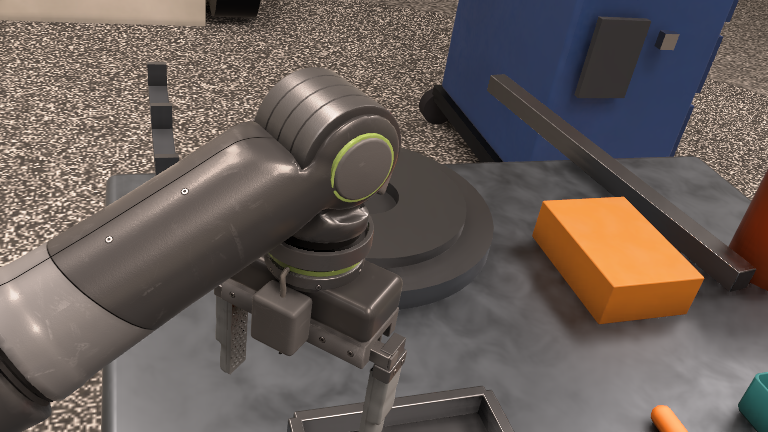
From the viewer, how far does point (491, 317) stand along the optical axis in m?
0.85

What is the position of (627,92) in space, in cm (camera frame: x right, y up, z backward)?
(78.6, 39.9, -232.9)

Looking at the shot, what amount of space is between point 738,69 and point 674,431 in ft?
14.01

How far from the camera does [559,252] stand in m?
0.94

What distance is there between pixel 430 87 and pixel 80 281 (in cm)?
326.0

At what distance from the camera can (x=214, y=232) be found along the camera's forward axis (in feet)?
1.18

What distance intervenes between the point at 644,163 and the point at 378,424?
2.962 feet

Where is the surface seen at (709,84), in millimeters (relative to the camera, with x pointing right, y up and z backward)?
(1848, 747, -4098)

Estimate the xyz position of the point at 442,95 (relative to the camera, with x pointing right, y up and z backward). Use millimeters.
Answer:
(244, 502, -3009)

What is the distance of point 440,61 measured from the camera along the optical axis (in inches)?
150.13

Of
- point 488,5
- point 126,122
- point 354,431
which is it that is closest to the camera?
point 354,431

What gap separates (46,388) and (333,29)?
381.3 centimetres

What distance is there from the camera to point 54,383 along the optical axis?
341 mm

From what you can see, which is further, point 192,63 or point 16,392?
point 192,63

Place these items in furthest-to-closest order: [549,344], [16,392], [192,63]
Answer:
[192,63]
[549,344]
[16,392]

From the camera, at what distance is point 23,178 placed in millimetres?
2412

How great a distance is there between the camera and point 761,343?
0.88 m

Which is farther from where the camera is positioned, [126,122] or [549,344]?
[126,122]

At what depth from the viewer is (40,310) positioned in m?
0.33

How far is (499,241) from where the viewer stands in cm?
98.0

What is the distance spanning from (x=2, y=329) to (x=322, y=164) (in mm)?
169

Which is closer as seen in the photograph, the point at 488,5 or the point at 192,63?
the point at 488,5

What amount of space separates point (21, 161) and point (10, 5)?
1350mm
